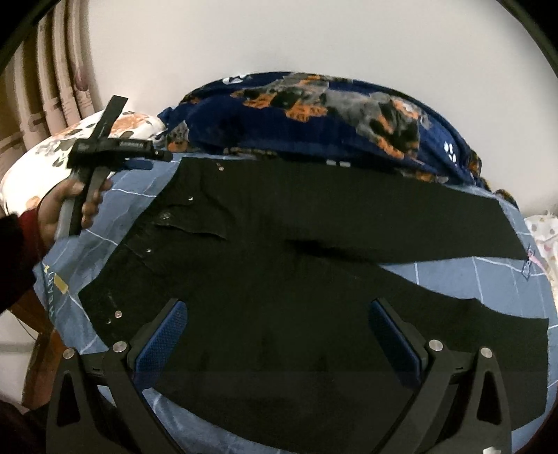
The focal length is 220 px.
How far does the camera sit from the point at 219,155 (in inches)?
17.78

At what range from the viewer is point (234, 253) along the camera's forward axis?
253 mm

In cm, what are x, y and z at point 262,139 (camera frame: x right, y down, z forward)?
(-3.0, -19.4, 39.7)

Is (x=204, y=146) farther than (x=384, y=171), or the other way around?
(x=204, y=146)

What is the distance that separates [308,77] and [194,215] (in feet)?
1.392

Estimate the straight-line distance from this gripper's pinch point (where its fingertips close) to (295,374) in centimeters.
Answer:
9.6

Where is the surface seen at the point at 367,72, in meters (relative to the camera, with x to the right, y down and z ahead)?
(0.220, -0.405, 0.378)

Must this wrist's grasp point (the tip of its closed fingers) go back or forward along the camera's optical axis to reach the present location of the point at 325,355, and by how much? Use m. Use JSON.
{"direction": "forward", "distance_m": 0.048}

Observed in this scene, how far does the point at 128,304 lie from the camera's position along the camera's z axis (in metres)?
0.205

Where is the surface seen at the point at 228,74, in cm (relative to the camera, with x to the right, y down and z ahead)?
(-14.0, -46.5, 47.5)

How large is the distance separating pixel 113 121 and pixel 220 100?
0.286m

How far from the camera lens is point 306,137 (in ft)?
1.221

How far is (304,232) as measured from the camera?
0.264m

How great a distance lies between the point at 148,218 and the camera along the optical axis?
1.007 ft

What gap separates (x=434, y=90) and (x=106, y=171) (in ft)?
2.318

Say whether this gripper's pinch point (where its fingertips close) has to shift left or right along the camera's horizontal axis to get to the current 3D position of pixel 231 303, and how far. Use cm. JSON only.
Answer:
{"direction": "left", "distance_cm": 5.0}

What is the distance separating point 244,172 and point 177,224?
15.3 centimetres

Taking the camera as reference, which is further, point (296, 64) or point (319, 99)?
point (296, 64)

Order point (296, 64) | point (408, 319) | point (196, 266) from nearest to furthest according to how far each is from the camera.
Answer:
1. point (408, 319)
2. point (196, 266)
3. point (296, 64)

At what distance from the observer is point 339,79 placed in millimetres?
392

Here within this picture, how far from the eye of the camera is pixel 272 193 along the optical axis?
326mm

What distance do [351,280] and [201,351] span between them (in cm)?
17.5

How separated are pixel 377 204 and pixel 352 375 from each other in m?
0.257

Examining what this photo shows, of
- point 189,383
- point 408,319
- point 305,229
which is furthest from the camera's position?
point 305,229

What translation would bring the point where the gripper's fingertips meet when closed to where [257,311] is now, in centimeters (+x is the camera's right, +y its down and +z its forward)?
(-2.1, 3.8, 7.8)

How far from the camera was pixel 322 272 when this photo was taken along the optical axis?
23.7cm

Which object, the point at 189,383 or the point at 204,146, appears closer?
the point at 189,383
